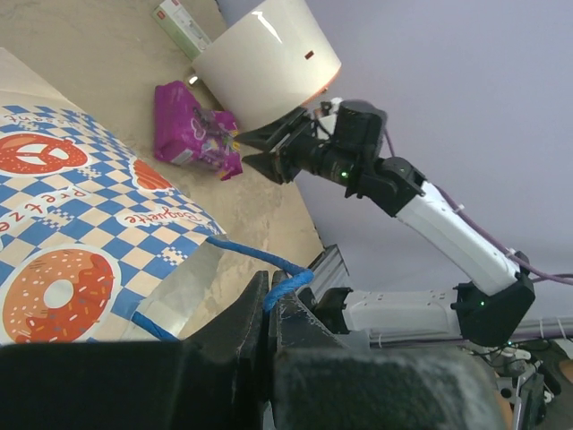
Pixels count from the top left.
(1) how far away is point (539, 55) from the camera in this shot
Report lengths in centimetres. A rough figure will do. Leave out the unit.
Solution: 62
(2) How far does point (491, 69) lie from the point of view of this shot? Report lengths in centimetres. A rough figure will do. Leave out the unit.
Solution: 67
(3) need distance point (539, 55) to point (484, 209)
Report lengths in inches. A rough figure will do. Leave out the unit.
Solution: 12
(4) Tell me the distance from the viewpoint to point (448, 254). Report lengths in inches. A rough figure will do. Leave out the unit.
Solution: 20
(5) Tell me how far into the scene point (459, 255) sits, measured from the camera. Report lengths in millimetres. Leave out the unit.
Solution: 492
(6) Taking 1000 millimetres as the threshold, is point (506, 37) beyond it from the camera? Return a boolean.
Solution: false
